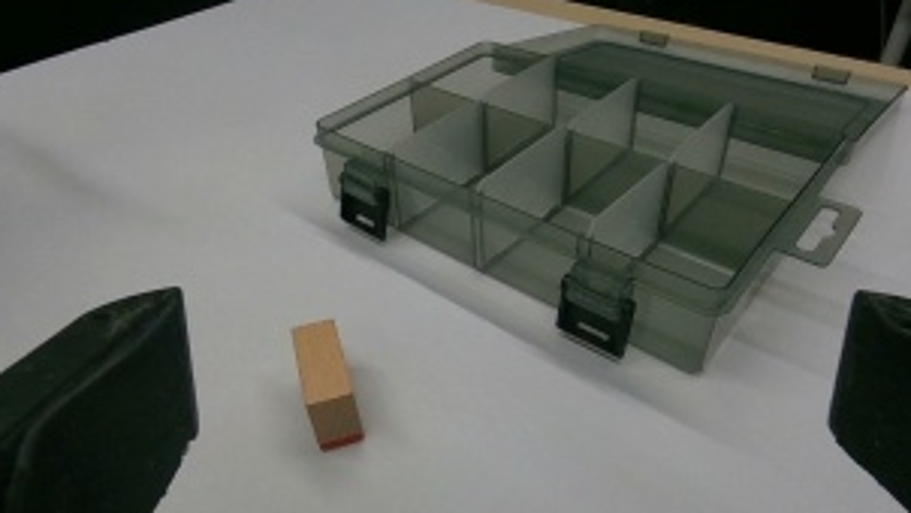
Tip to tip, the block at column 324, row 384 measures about 4cm.
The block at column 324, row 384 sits 20cm from the camera.
